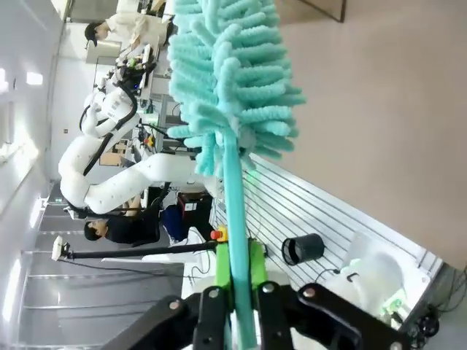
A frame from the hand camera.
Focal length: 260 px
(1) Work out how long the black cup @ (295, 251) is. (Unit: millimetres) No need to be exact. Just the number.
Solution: 124
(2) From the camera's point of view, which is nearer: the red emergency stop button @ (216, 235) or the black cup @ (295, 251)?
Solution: black cup
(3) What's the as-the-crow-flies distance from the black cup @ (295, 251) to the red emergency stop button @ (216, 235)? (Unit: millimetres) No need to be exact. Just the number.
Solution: 496
